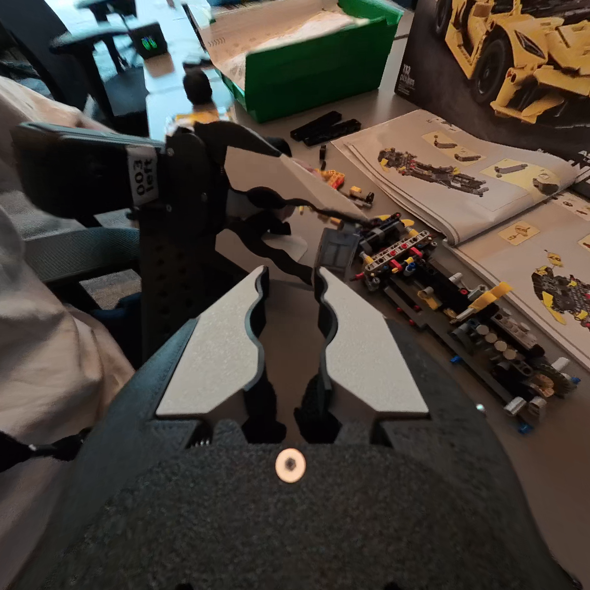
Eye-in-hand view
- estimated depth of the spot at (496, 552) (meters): 0.039
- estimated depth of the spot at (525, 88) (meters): 0.318
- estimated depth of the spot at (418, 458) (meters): 0.054
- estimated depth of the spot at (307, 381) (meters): 0.226
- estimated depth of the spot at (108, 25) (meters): 0.760
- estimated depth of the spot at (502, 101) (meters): 0.344
